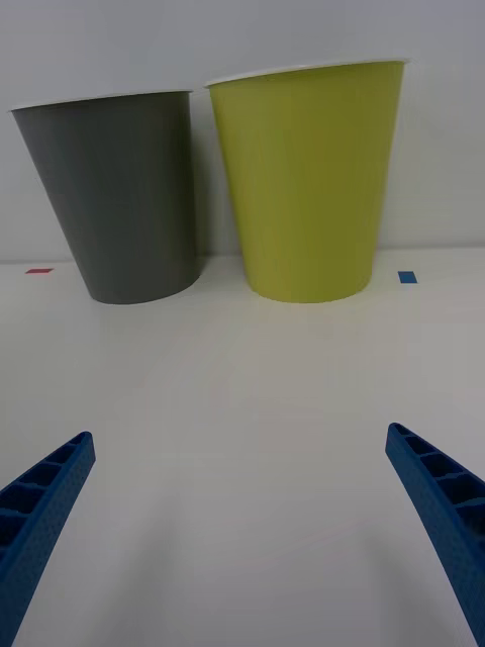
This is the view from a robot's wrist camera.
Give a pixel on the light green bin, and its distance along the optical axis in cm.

[307, 181], 38.1cm

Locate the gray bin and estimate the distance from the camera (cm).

[118, 198], 42.3cm

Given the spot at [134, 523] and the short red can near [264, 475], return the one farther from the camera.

No short red can visible

